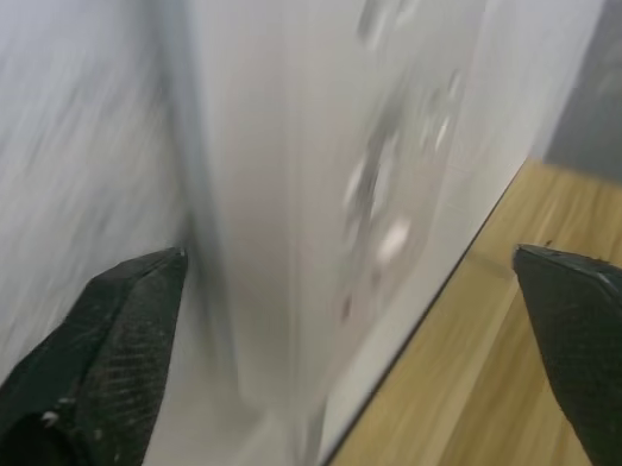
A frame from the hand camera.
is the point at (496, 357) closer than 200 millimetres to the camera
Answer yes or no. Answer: No.
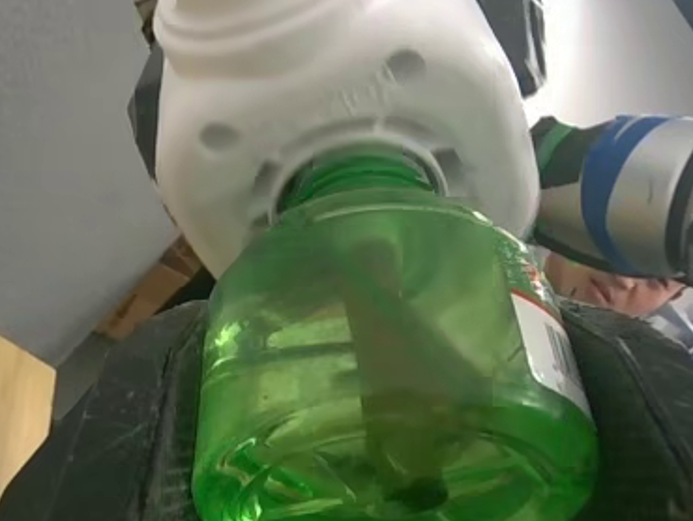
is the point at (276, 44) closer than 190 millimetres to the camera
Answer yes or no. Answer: Yes.
